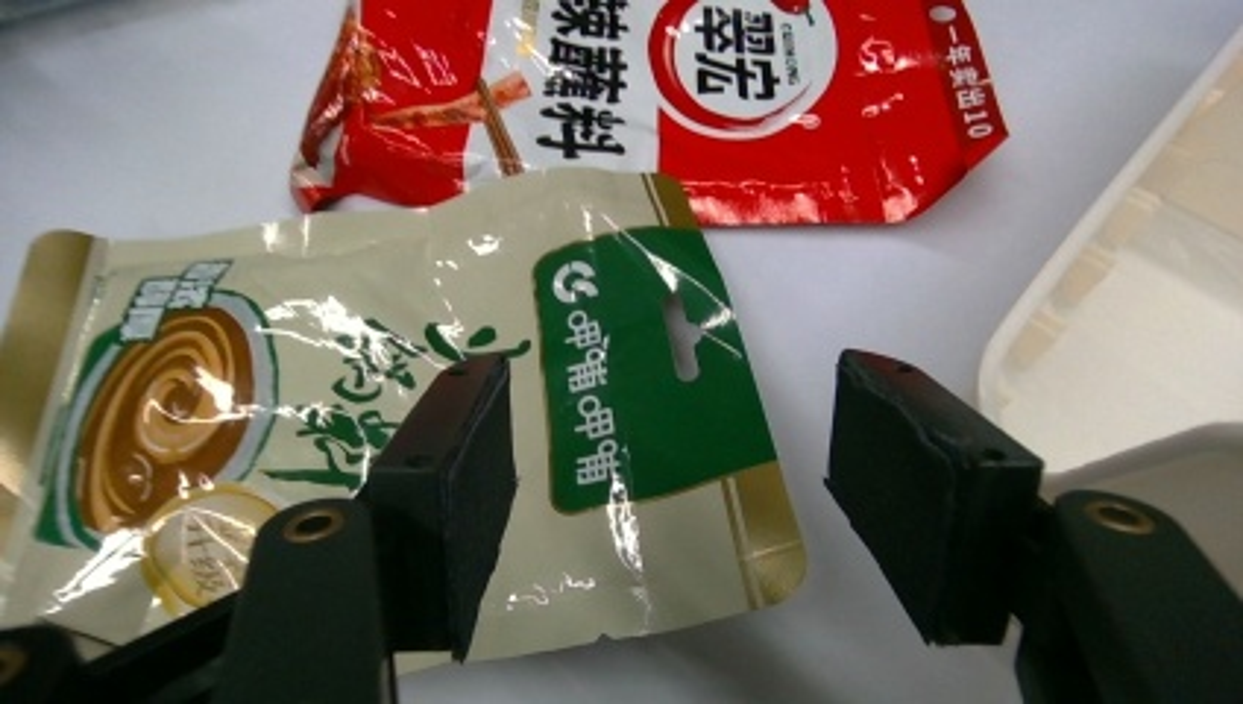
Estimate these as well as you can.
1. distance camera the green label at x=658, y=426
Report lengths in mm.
140 millimetres.
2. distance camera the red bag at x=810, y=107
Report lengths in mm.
204 millimetres.
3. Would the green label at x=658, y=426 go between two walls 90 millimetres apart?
Yes.
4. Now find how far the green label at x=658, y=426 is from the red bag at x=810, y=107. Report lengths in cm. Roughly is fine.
13 centimetres.
